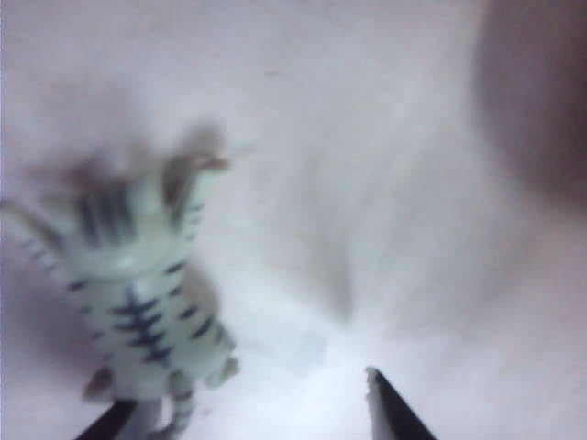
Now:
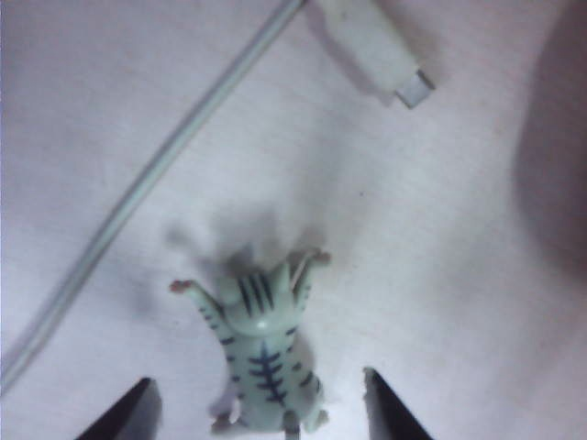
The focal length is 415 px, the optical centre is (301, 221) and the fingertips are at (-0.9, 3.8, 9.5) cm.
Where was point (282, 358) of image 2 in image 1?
[161, 305]
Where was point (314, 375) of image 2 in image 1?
[215, 320]
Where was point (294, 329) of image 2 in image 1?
[182, 264]
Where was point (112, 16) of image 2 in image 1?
out of view
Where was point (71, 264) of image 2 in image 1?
out of view
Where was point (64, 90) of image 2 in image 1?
out of view
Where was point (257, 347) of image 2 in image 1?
[121, 293]
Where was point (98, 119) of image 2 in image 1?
out of view
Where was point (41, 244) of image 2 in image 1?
out of view
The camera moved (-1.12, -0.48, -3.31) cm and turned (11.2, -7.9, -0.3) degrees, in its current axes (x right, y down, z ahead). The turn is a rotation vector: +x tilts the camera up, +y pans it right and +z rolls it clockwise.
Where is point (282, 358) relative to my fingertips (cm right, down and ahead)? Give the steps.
In image 1: (161, 305)
Lens distortion: small
With the camera's turn undone = (161, 305) rotated by (-11.2, 7.9, 0.3) degrees = (215, 389)
Shift in x = 215 − 282 = -67 px
Pixels from centre = 215 − 301 = -86 px
Depth = (focal length × move right − pixels from centre × move ahead) / shift = (415 × (-1.12) − (-86) × (-3.31)) / (-67) = (-464.8 − 284.66) / (-67) = -749.46 / (-67) = 11.2 cm
Right of the camera = (x − centre x) × depth / focal length = (282 − 301) × 11.2 / 415 = -0.5 cm
Down from the camera = (y − centre y) × depth / focal length = (358 − 221) × 11.2 / 415 = 3.7 cm
From the fingertips = (right, down, depth) − fingertips = (-0.5, 3.7, 11.2) − (-0.9, 3.8, 9.5) = (0.4, -0.1, 1.7) cm
Would the fingertips close on that exact spot? no
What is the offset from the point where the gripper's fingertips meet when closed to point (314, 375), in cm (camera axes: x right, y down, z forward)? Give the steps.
In image 1: (215, 320)
Lens distortion: small
With the camera's turn undone = (215, 320) rotated by (-11.2, 7.9, 0.3) degrees = (269, 408)
Shift in x = 269 − 314 = -45 px
Pixels from centre = 269 − 301 = -32 px
Depth = (focal length × move right − pixels from centre × move ahead) / shift = (415 × (-1.12) − (-32) × (-3.31)) / (-45) = (-464.8 − 105.92) / (-45) = -570.72 / (-45) = 12.7 cm
Right of the camera = (x − centre x) × depth / focal length = (314 − 301) × 12.7 / 415 = 0.4 cm
Down from the camera = (y − centre y) × depth / focal length = (375 − 221) × 12.7 / 415 = 4.7 cm
From the fingertips = (right, down, depth) − fingertips = (0.4, 4.7, 12.7) − (-0.9, 3.8, 9.5) = (1.3, 0.9, 3.2) cm
Would the fingertips close on that exact spot? no
